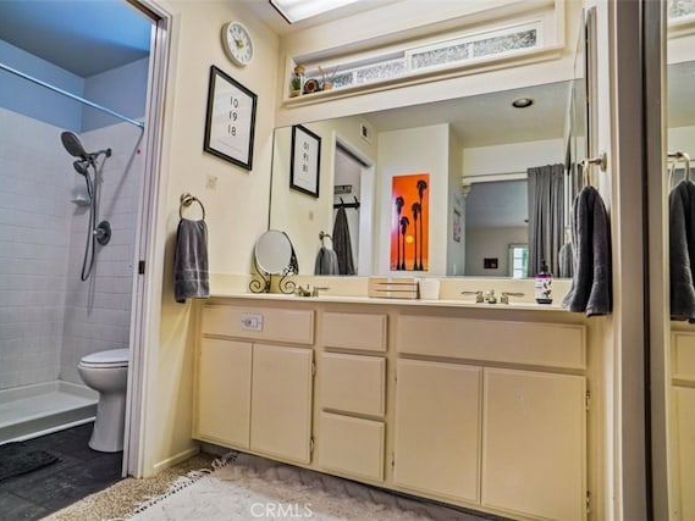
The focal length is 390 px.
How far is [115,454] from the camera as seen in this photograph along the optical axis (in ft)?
6.73

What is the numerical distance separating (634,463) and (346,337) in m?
1.04

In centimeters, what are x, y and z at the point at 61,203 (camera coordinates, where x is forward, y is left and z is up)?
(308, 220, 44)

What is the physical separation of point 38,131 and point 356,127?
239cm

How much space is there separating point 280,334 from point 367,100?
149 centimetres

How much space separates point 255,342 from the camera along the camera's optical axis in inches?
74.5

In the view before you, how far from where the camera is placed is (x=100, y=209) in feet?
9.85

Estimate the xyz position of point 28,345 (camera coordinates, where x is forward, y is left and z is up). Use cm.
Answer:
(289, 229, -62)

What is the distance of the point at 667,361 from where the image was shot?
0.95 metres

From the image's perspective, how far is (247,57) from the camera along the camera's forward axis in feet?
7.82

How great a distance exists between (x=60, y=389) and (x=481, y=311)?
3142 millimetres

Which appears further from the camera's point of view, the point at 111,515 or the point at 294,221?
the point at 294,221

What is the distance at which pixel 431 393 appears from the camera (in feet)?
4.97

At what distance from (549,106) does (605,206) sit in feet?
3.38

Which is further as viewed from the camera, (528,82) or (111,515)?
(528,82)

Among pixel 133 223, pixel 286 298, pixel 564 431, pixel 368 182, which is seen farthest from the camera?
pixel 133 223

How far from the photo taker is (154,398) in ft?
6.10

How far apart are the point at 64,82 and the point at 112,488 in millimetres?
3022

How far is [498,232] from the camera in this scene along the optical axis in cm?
201

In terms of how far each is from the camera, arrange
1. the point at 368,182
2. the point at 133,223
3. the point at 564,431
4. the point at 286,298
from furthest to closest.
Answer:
1. the point at 133,223
2. the point at 368,182
3. the point at 286,298
4. the point at 564,431

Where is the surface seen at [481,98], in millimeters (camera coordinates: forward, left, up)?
(2102, -729, 879)

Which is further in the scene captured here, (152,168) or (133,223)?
(133,223)

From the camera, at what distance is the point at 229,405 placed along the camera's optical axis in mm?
1934
